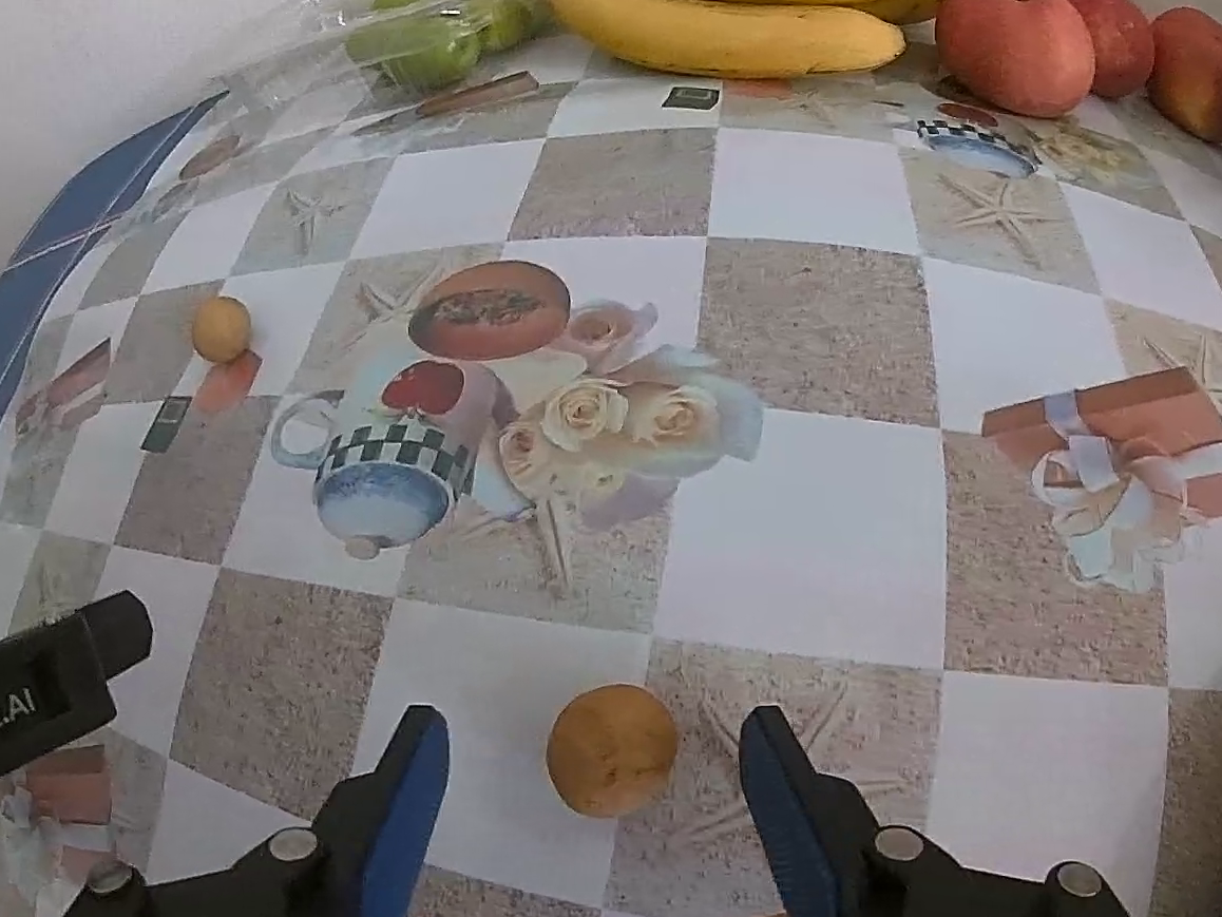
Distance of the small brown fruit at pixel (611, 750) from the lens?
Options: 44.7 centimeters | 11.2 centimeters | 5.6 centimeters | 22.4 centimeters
11.2 centimeters
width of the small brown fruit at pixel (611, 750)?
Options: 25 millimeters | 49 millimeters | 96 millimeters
25 millimeters
